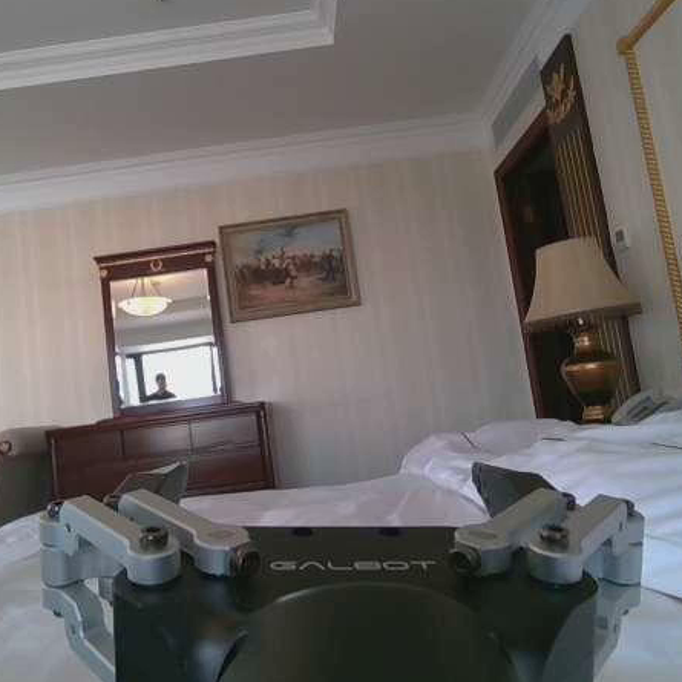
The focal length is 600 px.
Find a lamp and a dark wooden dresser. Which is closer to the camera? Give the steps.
Lamp: at (577, 287), depth ≈ 221.9 cm
Dark wooden dresser: at (222, 439), depth ≈ 307.6 cm
Compare the depths: 221.9 < 307.6
Closer: lamp
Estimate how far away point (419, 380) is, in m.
3.56
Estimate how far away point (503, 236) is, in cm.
365.4
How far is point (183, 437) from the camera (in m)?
3.08
